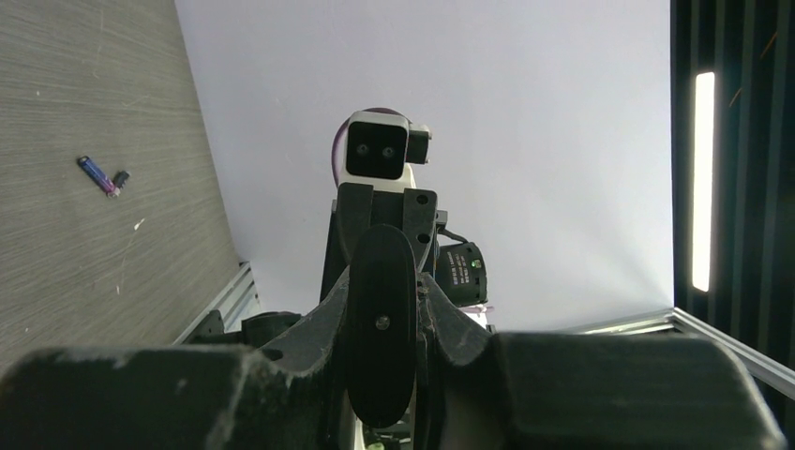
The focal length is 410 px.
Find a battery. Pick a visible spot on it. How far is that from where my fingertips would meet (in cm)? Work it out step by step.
Where the fingertips would meet: at (388, 276), depth: about 14.9 cm
Battery: at (86, 164), depth: about 39.2 cm
Forward = object depth - fingertip depth = 39.2 - 14.9 = 24.3 cm
Right of the fingertips: about -30.1 cm
Down from the fingertips: about -7.9 cm
Distance = sqrt(forward^2 + right^2 + down^2) = sqrt(24.3^2 + (-30.1)^2 + (-7.9)^2) = 39.5 cm
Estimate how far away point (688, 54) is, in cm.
221.9
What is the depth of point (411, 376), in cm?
8.5
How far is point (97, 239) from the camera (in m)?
0.397
